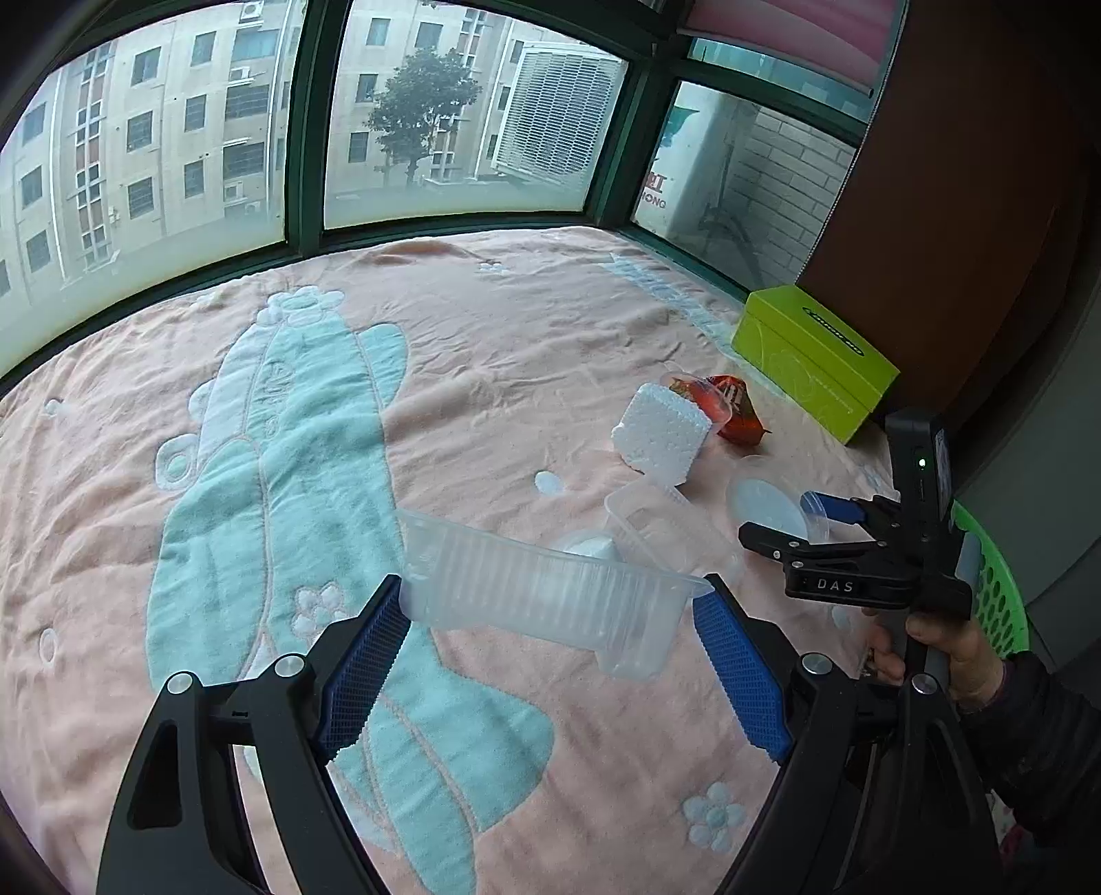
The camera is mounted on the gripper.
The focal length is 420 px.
> How wide must the gripper open to fit around the white foam block? No need to be exact. Tell me briefly.
About 59 mm across.
> How far apart are the white foam block at column 663, row 430 and the pink blanket at column 533, row 337 in real space, point to point? No need to be exact. Answer in a sentence.
It's about 191 mm.
> Can you tell how far the green shoebox is from the camera? No need to be exact. Tell me briefly.
439 mm, roughly.
